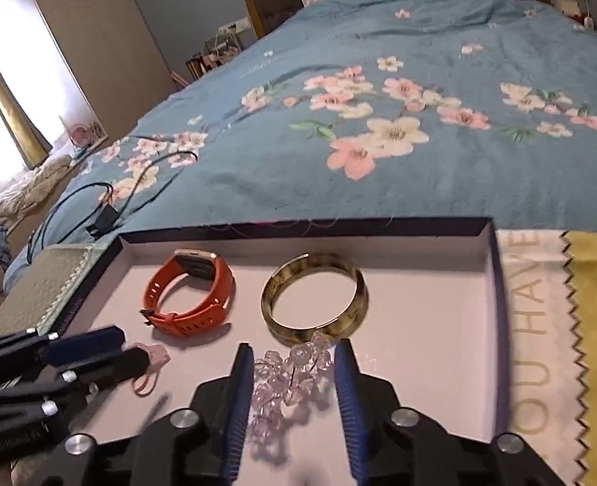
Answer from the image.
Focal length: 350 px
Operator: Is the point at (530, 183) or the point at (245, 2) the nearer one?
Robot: The point at (530, 183) sits closer.
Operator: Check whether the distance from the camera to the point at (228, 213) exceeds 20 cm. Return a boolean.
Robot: true
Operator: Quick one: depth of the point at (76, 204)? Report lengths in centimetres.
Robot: That's 77.0 cm.
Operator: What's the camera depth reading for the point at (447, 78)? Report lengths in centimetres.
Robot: Approximately 63.2 cm.
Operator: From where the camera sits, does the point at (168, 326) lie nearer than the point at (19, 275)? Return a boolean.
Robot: true
